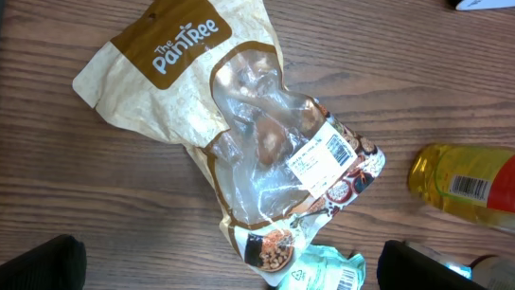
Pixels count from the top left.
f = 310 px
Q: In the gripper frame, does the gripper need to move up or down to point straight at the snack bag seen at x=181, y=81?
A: up
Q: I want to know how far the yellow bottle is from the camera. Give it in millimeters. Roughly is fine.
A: 233
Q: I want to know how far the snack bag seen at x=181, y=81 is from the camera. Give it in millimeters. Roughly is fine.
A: 201
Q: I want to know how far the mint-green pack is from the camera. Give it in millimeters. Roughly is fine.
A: 260
